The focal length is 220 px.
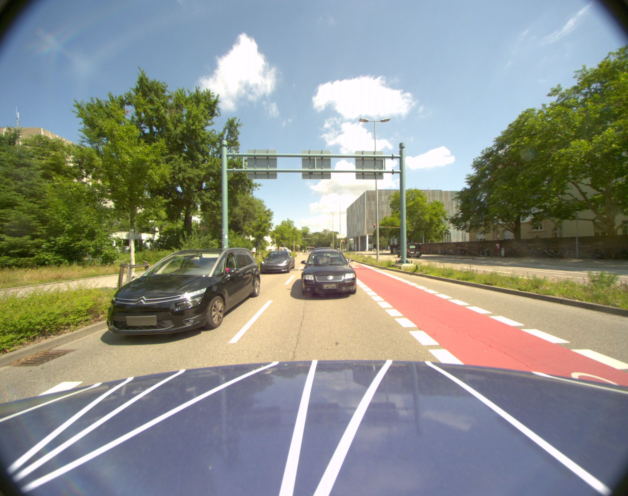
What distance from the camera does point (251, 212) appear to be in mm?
36181

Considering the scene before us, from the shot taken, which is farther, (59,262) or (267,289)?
(59,262)

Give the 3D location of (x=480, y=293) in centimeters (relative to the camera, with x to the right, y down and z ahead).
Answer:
(528, 138, 705)

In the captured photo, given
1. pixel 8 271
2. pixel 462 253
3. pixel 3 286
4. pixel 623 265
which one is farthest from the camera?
pixel 462 253

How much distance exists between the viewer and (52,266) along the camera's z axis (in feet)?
39.6

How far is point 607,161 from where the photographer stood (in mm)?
15770

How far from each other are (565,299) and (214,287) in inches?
327

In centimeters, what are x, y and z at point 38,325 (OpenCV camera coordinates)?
(-474, 129, 377)

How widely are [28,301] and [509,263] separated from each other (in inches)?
1227

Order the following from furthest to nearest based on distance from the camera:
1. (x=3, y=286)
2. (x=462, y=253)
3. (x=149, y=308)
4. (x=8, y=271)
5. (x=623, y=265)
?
(x=462, y=253)
(x=623, y=265)
(x=8, y=271)
(x=3, y=286)
(x=149, y=308)

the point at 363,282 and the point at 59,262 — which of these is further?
the point at 59,262

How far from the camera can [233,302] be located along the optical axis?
17.5 ft

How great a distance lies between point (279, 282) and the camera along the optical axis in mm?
10920

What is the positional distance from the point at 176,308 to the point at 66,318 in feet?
8.16

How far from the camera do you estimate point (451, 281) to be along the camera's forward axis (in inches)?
339

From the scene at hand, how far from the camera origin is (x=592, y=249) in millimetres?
21376

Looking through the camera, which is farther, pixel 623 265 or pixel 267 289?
pixel 623 265

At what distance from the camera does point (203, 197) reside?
2143 cm

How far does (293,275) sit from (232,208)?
22.5 m

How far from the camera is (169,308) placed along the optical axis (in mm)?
3637

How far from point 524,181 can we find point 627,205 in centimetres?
952

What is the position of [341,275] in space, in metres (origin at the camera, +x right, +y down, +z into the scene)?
(0.76, 0.75, 6.52)

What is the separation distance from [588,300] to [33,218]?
22.4 meters
